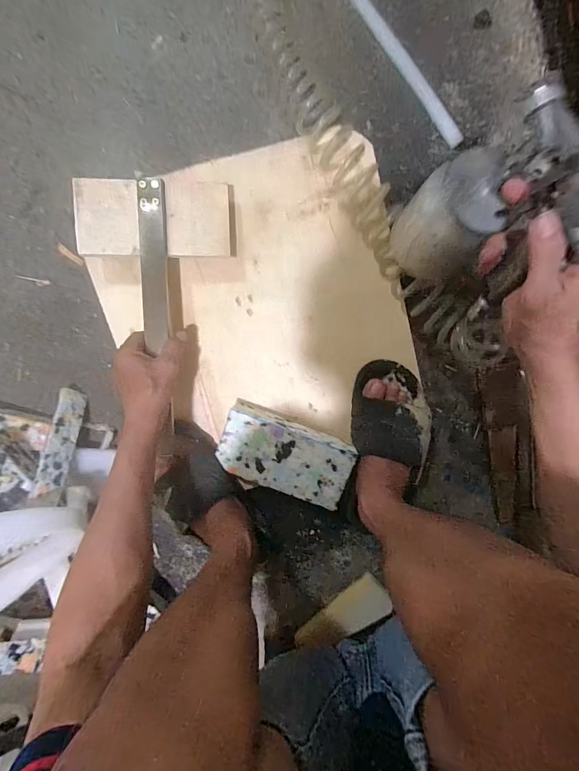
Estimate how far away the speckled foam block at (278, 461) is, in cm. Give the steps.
Edge pixels: (222, 432), (346, 483)
Actual size ≈ 19.8 cm
Size in the image = √((346 - 222)² + (483 - 432)²) = 134 px
Focal length ≈ 350 px
Distance from the camera = focal length × actual size / size in the image = 350 × 19.8 / 134 = 51.7 cm
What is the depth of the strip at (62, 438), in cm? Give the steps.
Edge pixels: (77, 389), (43, 502)
Actual size ≈ 16.6 cm
Size in the image = √((77 - 43)² + (502 - 389)²) = 118 px
Distance from the camera = focal length × actual size / size in the image = 350 × 16.6 / 118 = 49.2 cm
